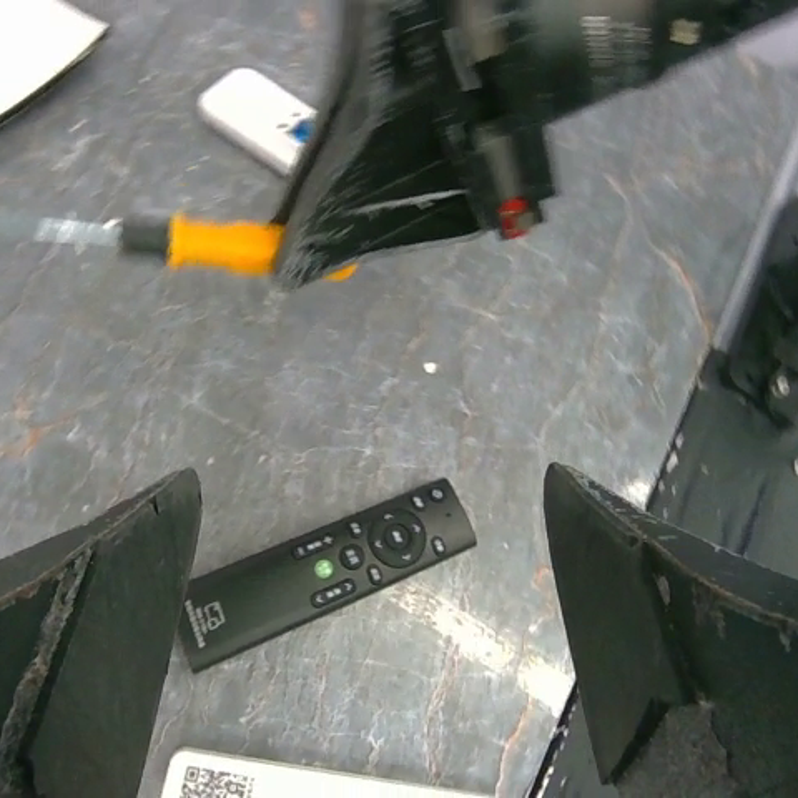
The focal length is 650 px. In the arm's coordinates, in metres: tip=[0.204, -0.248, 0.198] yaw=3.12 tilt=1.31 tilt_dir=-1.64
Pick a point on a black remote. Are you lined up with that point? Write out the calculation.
Black remote: at (300, 581)
Where the gripper would land if it went straight down: (299, 597)
Offset right in the picture ~ 0.000 m
Offset up in the picture ~ 0.007 m
Picture right, in the arm's axes = (cos(yaw), sin(yaw)) = (cos(3.12), sin(3.12)) = (-1.000, 0.022)
Picture up, in the arm's axes = (-sin(yaw), cos(yaw)) = (-0.022, -1.000)
Move = offset right * picture right + offset up * picture up = 0.000 * (-1.000, 0.022) + 0.007 * (-0.022, -1.000) = (0.000, -0.007) m
Target = tip + move = (0.204, -0.248) + (0.000, -0.007) = (0.204, -0.255) m
Length of the move = sqrt(0.000**2 + (-0.007)**2) = 0.007 m
Lined up (within 0.02 m)? 0.007 < 0.02, so yes
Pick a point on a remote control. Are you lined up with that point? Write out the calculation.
Remote control: at (245, 107)
Where the gripper would land if it went straight down: (299, 597)
Offset right in the picture ~ -0.050 m
Offset up in the picture ~ 0.293 m
Picture right, in the arm's axes = (cos(yaw), sin(yaw)) = (cos(3.12), sin(3.12)) = (-1.000, 0.022)
Picture up, in the arm's axes = (-sin(yaw), cos(yaw)) = (-0.022, -1.000)
Move = offset right * picture right + offset up * picture up = -0.050 * (-1.000, 0.022) + 0.293 * (-0.022, -1.000) = (0.044, -0.294) m
Target = tip + move = (0.204, -0.248) + (0.044, -0.294) = (0.248, -0.542) m
Length of the move = sqrt(0.044**2 + (-0.294)**2) = 0.297 m
Lined up (within 0.02 m)? 0.297 >= 0.02, so no
